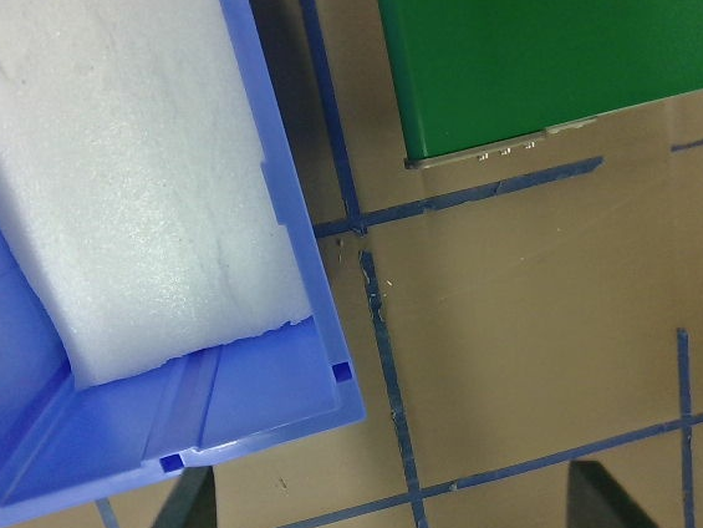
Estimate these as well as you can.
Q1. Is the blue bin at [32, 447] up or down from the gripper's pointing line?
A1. down

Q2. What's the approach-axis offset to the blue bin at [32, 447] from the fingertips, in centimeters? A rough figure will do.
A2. 16

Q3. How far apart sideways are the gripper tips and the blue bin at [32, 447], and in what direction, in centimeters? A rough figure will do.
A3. left: 19

